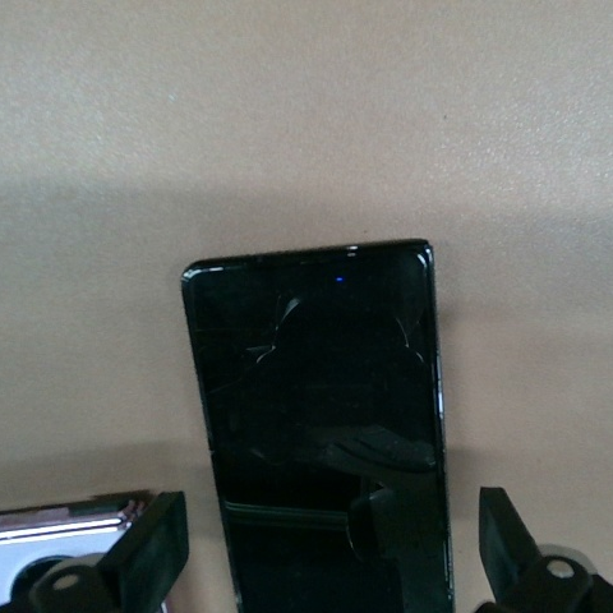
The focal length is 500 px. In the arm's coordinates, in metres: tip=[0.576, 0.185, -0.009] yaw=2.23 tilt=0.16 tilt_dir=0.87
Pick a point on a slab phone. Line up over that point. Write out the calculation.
Slab phone: at (328, 556)
Going straight down, the gripper lands at: (335, 499)
Offset right in the picture ≈ -0.002 m
Offset up in the picture ≈ -0.015 m
Picture right, in the arm's axes = (cos(yaw), sin(yaw)) = (cos(2.23), sin(2.23)) = (-0.612, 0.790)
Picture up, in the arm's axes = (-sin(yaw), cos(yaw)) = (-0.790, -0.612)
Move = offset right × picture right + offset up × picture up = -0.002 × (-0.612, 0.790) + (-0.015) × (-0.790, -0.612) = (0.013, 0.008) m
New position = tip + move = (0.576, 0.185) + (0.013, 0.008) = (0.589, 0.193) m
Distance to move = √(0.013² + 0.008²) = 0.015 m
Lined up to begin with (within 0.02 m)? 0.015 < 0.02, so yes
